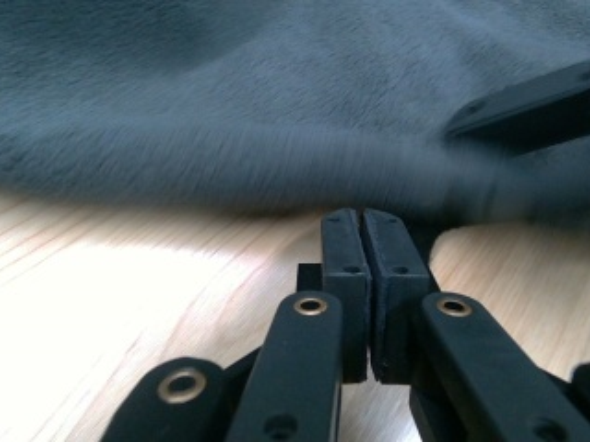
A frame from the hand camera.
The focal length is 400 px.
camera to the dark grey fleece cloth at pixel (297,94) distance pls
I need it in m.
Roughly 0.128 m.
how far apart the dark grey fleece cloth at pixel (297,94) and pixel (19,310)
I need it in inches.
Roughly 3.8 in.
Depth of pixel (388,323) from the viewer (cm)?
Roughly 7.3 cm.
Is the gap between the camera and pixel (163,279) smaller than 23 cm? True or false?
True.
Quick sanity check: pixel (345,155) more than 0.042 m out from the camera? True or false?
True.
